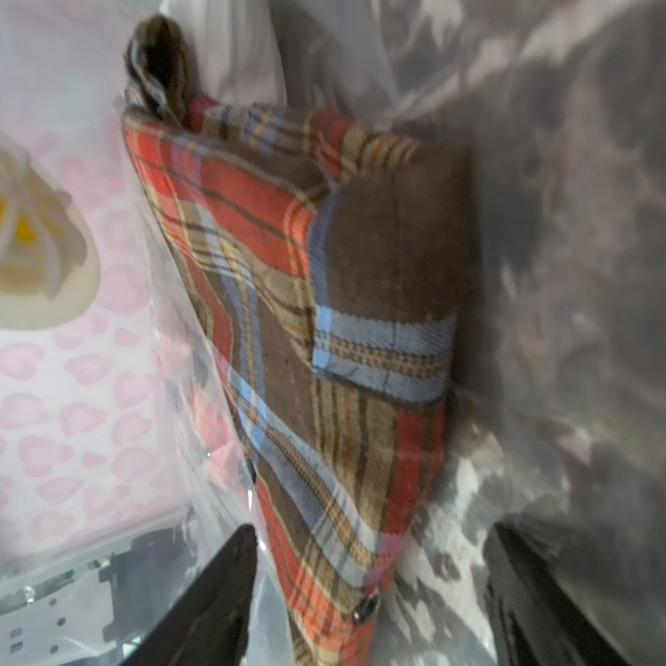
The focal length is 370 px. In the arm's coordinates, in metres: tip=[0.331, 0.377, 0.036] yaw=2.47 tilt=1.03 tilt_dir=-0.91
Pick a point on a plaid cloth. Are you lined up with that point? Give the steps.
Plaid cloth: pixel (291, 299)
Spot straight below the gripper: (455, 506)
Error right in the image ≈ -0.027 m
Error up in the image ≈ 0.056 m
Image right, in the arm's axes = (cos(yaw), sin(yaw)) = (cos(2.47), sin(2.47)) = (-0.783, 0.622)
Image up, in the arm's axes = (-sin(yaw), cos(yaw)) = (-0.622, -0.783)
Move = error right × image right + error up × image up = -0.027 × (-0.783, 0.622) + 0.056 × (-0.622, -0.783) = (-0.014, -0.061) m
New position = tip + move = (0.331, 0.377) + (-0.014, -0.061) = (0.317, 0.316) m
Distance to move = √((-0.014)² + (-0.061)²) = 0.063 m
Lined up (within 0.02 m)? 0.063 ≥ 0.02, so no
